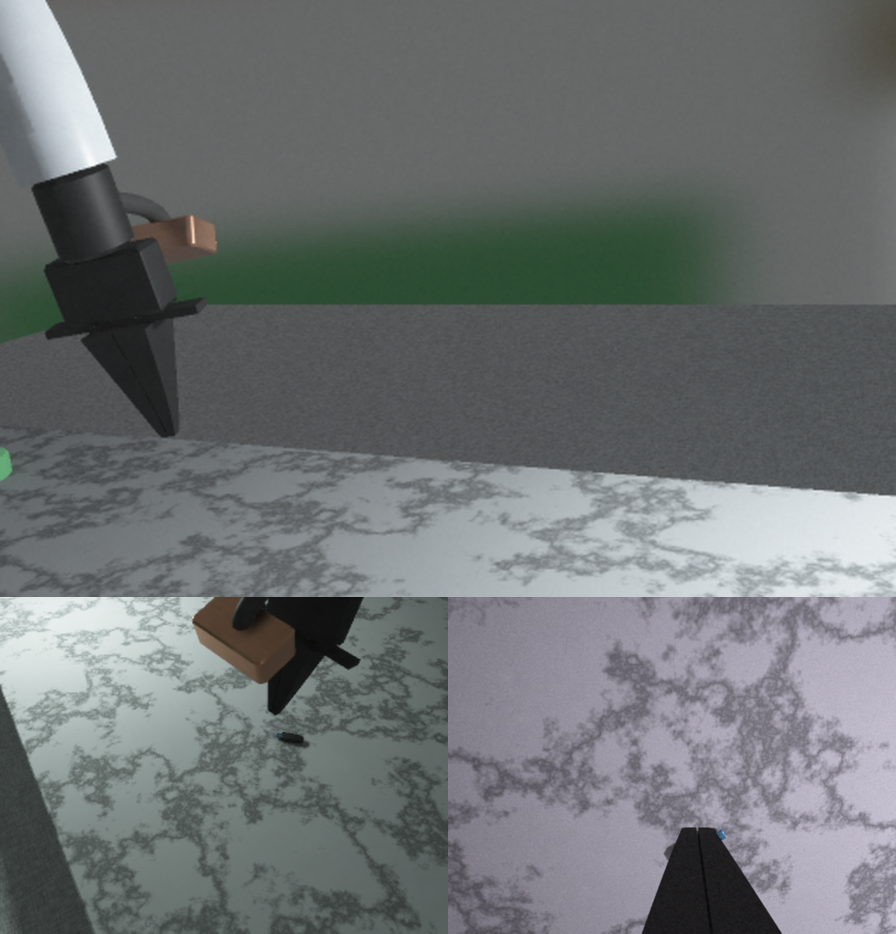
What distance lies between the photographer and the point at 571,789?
227 millimetres

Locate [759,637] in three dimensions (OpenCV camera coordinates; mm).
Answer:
(53, -77, 208)

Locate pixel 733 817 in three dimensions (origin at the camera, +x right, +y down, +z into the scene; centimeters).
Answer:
(4.4, 3.7, 24.8)

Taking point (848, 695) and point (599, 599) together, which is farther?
point (848, 695)

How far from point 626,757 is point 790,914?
190mm

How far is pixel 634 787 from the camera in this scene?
231 mm

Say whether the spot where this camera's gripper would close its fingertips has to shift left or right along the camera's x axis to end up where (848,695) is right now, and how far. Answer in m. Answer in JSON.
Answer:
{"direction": "right", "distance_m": 0.106}

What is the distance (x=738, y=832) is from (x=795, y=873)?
0.063m

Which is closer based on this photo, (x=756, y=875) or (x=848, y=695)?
(x=848, y=695)

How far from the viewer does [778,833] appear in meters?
0.257

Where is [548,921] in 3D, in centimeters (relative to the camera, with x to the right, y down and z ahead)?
(-9.3, 11.7, 26.0)

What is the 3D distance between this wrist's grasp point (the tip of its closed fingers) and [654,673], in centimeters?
11.5

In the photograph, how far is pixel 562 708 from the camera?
209 mm

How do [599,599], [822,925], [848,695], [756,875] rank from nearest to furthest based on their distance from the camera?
[599,599] → [848,695] → [756,875] → [822,925]

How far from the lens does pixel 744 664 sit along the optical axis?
0.697ft

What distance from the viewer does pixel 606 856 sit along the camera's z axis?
9.71 inches

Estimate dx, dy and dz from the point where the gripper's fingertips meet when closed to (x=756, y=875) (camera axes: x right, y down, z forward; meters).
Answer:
(0.057, 0.060, 0.139)

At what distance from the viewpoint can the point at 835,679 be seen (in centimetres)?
22.3

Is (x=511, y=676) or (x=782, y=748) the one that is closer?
(x=511, y=676)

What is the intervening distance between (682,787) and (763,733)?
6.5 centimetres

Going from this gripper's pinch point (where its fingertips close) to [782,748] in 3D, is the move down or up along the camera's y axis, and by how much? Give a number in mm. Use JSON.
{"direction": "up", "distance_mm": 36}

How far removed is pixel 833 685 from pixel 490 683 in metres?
0.211

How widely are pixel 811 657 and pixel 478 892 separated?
27.5cm

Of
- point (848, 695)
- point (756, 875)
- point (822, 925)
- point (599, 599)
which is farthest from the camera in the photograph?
point (822, 925)

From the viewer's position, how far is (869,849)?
27.2 cm

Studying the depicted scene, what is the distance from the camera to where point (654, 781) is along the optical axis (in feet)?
0.760

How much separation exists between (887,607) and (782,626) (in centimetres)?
6.7
